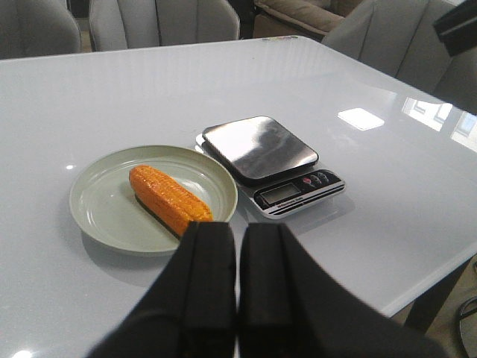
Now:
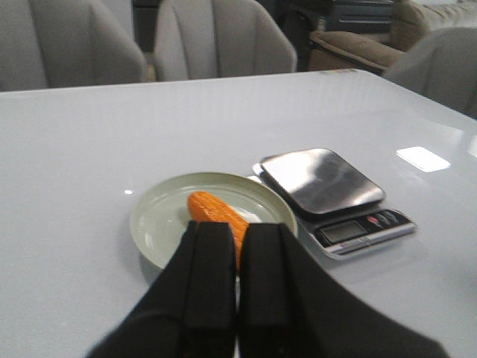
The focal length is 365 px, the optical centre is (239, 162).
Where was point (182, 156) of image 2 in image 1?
[123, 130]
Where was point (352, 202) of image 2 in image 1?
[290, 166]
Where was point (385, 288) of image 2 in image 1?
[319, 242]
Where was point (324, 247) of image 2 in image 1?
[263, 209]
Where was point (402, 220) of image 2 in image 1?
[333, 179]
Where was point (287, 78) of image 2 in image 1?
[231, 46]
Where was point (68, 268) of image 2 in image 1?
[7, 250]
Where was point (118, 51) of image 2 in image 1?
[48, 19]
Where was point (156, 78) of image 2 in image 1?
[92, 46]
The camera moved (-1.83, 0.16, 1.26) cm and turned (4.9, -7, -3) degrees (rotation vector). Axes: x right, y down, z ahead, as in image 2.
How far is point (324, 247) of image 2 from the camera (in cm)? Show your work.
Same point in image 1: (263, 209)
Lens distortion: small
Corrected for the turn = (263, 209) rotated by (-4.9, 7, 3) degrees = (306, 245)
Disparity in x = 306 − 324 = -18 px
Pixels from centre = 306 − 239 = 67 px
Depth = (focal length × move right − pixels from centre × move ahead) / disparity = (365 × (-1.83) − 67 × 1.26) / (-18) = (-667.95 − 84.42) / (-18) = -752.37 / (-18) = 41.8 cm
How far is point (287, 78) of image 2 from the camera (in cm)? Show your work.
Same point in image 1: (231, 46)
Lens distortion: small
Corrected for the turn = (231, 46) rotated by (-4.9, 7, 3) degrees = (281, 80)
Disparity in x = 281 − 287 = -6 px, too small to triangulate
Depth by eye ≈ 101.1 cm
